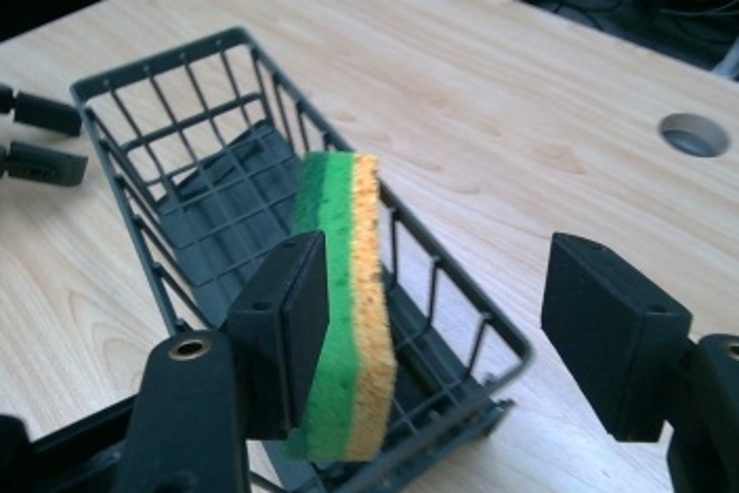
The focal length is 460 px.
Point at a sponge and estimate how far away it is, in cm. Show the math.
Location: (360, 273)
Edge pixels: (341, 460), (347, 152)
Size in the image = sqrt((347 - 341)^2 + (460 - 152)^2) = 308 px
True size ≈ 9.9 cm
Depth = focal length * true size / size in the image = 460 * 9.9 / 308 = 14.8 cm
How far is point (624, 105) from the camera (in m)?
0.36
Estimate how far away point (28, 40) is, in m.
0.43
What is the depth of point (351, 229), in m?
0.15
